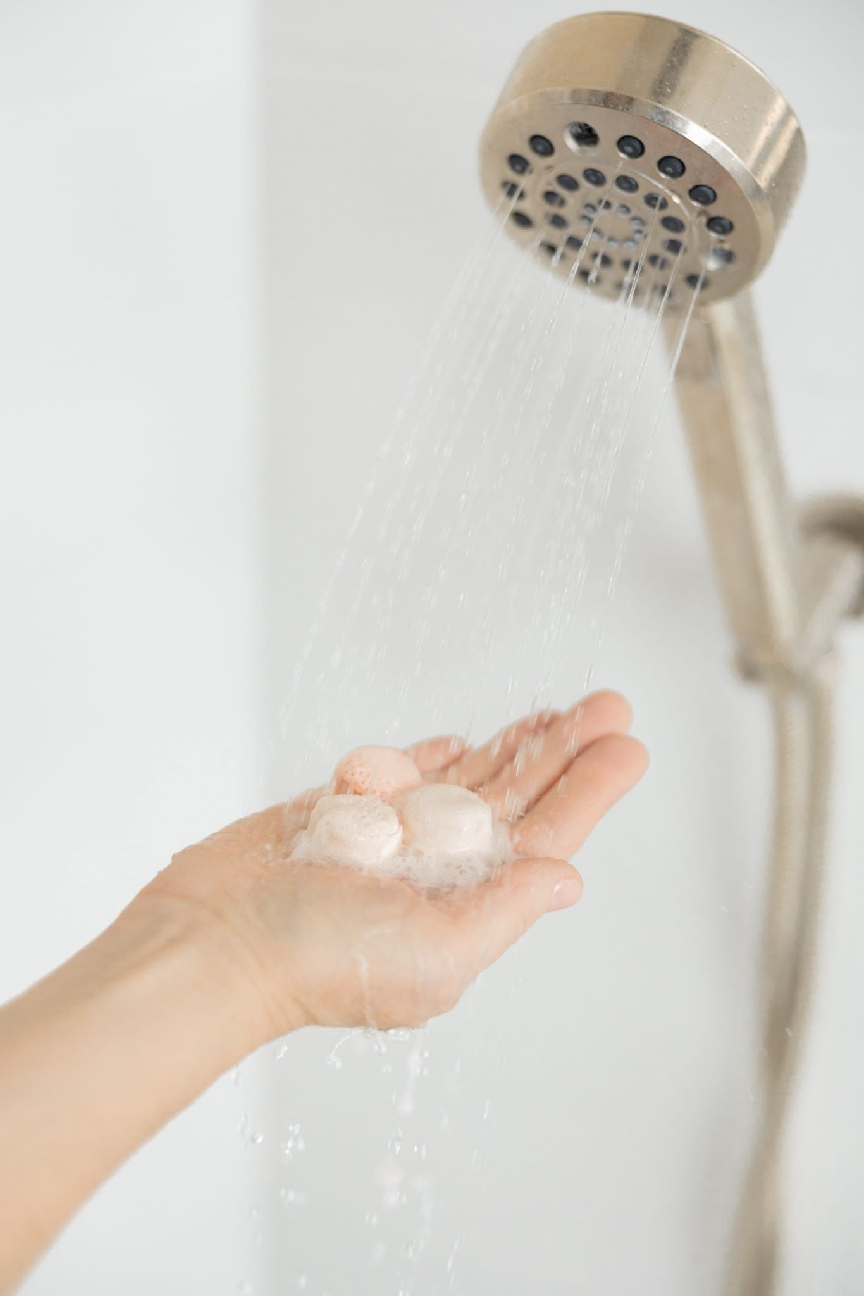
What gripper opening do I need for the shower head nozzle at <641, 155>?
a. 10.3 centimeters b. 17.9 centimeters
a
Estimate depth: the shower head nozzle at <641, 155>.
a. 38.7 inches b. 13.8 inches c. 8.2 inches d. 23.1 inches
d
